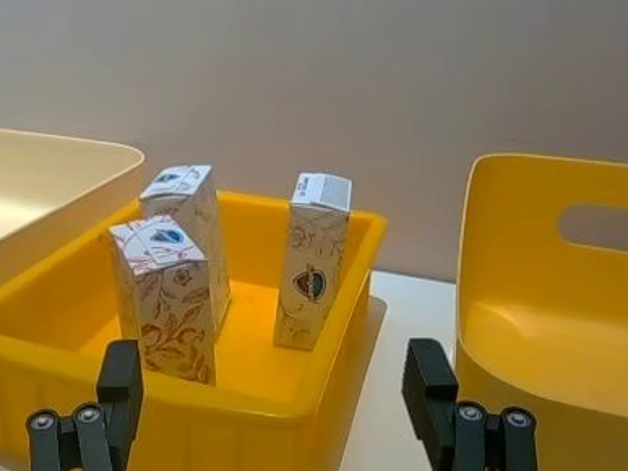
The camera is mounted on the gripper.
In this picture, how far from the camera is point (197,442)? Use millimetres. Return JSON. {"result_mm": 263}
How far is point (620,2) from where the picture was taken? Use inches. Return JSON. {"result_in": 17.2}
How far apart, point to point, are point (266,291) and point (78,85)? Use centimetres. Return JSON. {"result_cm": 26.1}
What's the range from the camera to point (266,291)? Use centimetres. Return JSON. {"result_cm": 48.4}
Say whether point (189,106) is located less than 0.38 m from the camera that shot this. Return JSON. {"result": false}
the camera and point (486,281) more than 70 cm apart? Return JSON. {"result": false}
